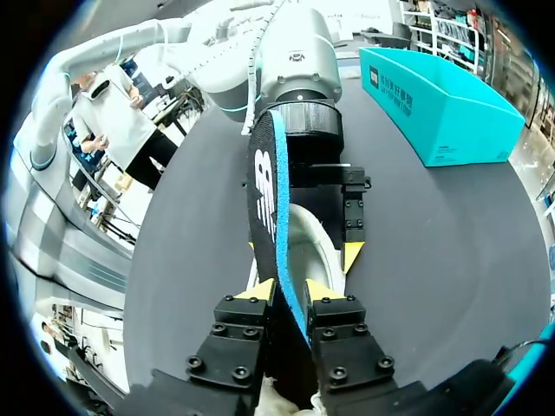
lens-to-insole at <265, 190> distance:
111 mm.
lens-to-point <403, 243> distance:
196 mm.
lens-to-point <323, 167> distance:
171 mm.
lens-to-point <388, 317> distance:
158 mm.
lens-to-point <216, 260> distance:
255 mm.
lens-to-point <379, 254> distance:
200 mm.
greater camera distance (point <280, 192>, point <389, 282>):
Point <389, 282>.
